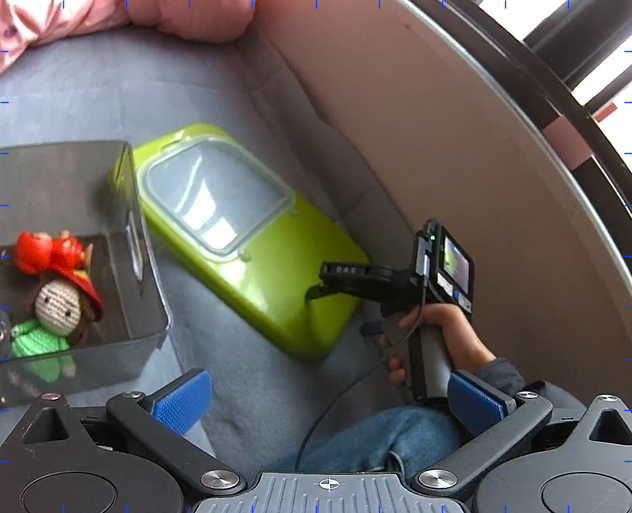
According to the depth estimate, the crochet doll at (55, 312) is 27.9 cm from the camera.
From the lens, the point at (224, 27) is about 72.4 cm away.
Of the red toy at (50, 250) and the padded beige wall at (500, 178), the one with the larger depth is the padded beige wall.
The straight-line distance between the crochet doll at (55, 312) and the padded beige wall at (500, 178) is 56.8 cm.
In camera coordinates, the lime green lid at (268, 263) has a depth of 50.0 cm.
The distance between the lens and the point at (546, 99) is 42.7 cm.
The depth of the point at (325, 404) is 43.8 cm.
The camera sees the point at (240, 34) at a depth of 76.6 cm.
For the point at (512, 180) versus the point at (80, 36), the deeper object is the point at (80, 36).
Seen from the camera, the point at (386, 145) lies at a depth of 63.4 cm.
